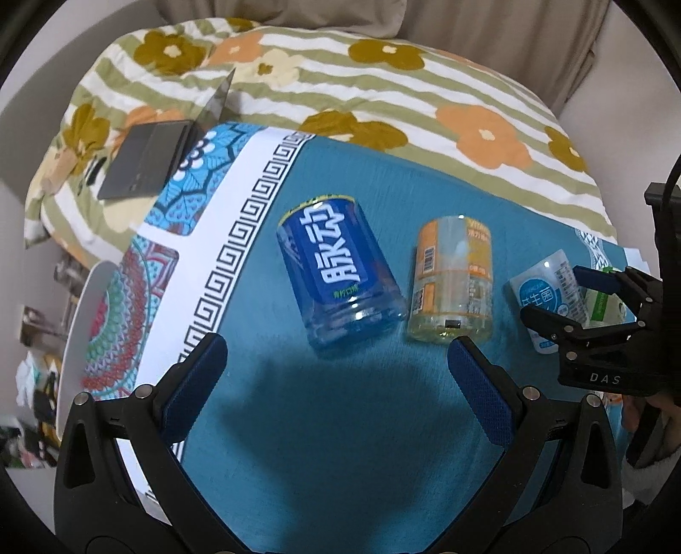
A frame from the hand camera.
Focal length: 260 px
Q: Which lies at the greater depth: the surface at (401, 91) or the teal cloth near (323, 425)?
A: the surface at (401, 91)
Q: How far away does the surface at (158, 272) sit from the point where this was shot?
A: 188 mm
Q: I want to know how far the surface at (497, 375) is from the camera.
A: 75 mm
